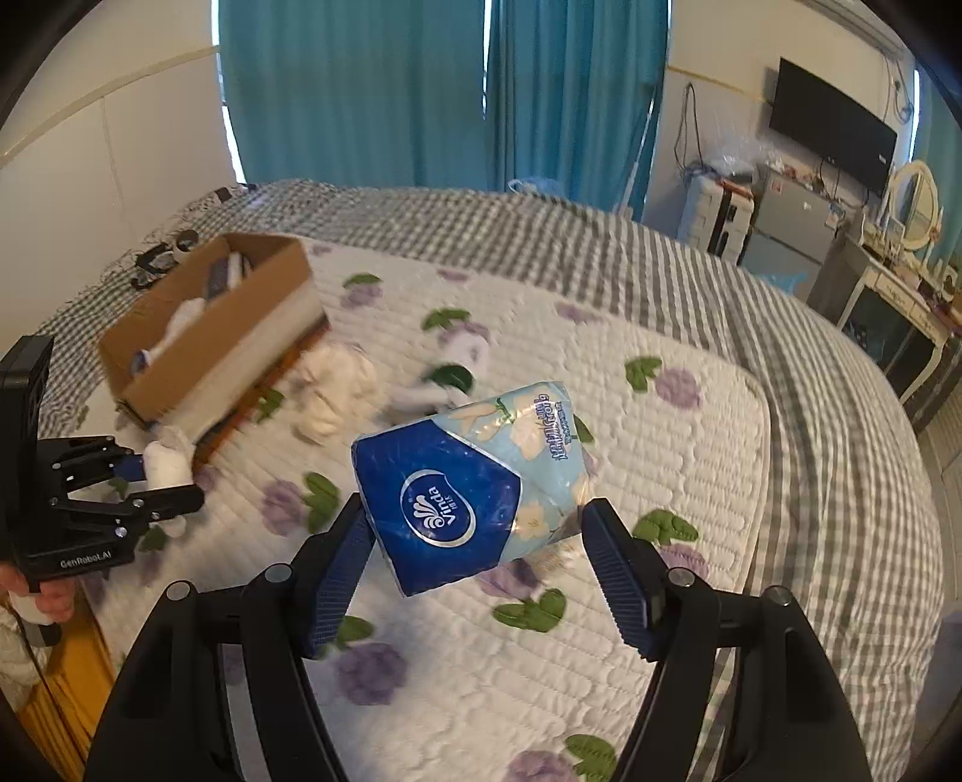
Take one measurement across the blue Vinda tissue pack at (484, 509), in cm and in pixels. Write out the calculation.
Real size ≈ 5.2 cm
Edge pixels: (453, 408), (502, 565)
Size in pixels = √((502 − 453)² + (565 − 408)²) = 164 px
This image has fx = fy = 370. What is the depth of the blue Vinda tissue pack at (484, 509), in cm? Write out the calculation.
Distance from the camera = focal length × real size ÷ size in pixels = 370 × 5.2 ÷ 164 = 11.7 cm
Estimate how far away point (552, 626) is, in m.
0.20
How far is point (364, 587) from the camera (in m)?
0.20
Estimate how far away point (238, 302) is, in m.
0.25
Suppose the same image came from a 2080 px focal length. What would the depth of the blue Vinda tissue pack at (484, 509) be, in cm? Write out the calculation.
Distance from the camera = focal length × real size ÷ size in pixels = 2080 × 5.2 ÷ 164 = 66.0 cm
